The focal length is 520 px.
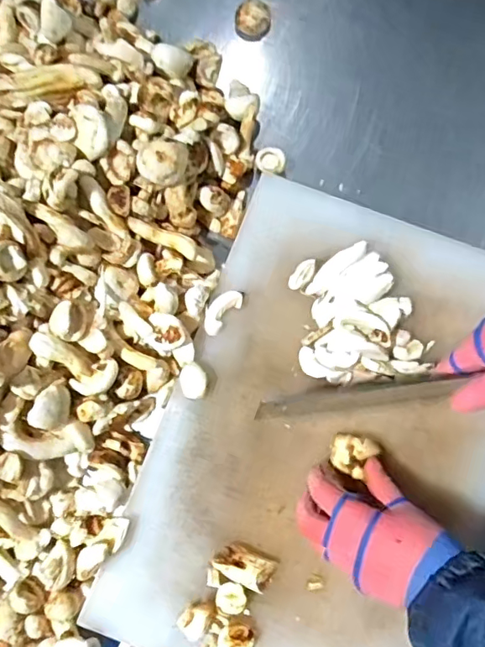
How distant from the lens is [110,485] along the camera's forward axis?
18.01 inches

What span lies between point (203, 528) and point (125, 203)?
30.1cm

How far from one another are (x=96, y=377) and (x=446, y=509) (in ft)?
1.114

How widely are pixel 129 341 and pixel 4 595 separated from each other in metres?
0.244

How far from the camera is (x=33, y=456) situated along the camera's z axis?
0.447m

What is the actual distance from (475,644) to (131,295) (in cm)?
37.6

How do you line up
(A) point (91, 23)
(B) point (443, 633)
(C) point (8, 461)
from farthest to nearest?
(A) point (91, 23) → (C) point (8, 461) → (B) point (443, 633)

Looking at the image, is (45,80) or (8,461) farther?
(45,80)

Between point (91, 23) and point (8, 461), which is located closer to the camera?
point (8, 461)

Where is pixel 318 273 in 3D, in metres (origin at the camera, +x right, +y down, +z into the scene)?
(0.073, -0.048, 0.506)

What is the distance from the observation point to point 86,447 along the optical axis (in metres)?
0.465

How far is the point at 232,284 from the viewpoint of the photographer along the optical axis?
519 mm

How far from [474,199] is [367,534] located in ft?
1.308

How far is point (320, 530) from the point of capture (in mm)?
411

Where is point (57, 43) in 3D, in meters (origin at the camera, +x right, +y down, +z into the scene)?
(-0.180, -0.272, 0.525)

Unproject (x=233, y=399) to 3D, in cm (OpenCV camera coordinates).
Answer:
(-0.8, 7.2, 49.3)

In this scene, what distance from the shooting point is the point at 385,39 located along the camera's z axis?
0.619 metres

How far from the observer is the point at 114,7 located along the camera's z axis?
1.924 feet

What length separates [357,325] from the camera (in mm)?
478

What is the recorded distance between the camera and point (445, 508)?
1.539 feet

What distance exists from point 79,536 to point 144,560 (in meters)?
0.062

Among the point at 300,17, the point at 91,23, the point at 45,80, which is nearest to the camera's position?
the point at 45,80
